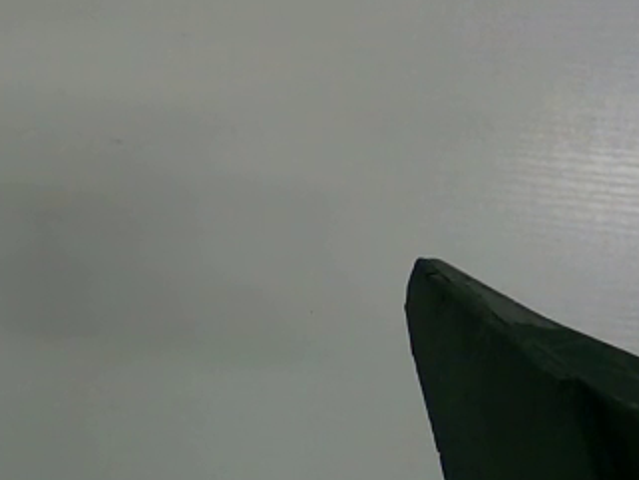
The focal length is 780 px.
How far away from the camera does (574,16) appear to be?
36.0 centimetres

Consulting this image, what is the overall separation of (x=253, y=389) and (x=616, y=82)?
0.717ft

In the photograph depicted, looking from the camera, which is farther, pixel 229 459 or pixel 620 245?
pixel 229 459

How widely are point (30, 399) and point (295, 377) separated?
14.4 cm

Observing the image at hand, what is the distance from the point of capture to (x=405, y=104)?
0.37 metres

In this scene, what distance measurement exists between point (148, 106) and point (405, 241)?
0.471ft

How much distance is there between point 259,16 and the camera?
0.38m

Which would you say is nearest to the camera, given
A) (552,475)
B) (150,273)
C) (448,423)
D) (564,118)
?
(552,475)

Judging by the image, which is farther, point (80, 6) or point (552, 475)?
point (80, 6)

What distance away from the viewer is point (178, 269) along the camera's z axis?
39.0 centimetres

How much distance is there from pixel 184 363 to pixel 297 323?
0.203ft

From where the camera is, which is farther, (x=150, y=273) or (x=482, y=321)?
(x=150, y=273)

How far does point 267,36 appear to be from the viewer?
1.235 ft

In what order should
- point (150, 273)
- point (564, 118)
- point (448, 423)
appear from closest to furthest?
1. point (448, 423)
2. point (564, 118)
3. point (150, 273)

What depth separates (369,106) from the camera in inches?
14.70

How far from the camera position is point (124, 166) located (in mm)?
390

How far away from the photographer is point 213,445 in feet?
1.30

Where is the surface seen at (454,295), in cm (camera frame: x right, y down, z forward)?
(2.1, 0.9, 12.8)

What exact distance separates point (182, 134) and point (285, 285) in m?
0.09

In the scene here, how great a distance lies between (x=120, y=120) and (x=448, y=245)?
17.3 cm

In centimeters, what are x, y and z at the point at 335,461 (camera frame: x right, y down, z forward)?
(0.6, 10.6, 38.8)

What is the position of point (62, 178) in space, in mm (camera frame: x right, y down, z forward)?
(-135, -32, 394)

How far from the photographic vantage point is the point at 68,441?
40.4cm
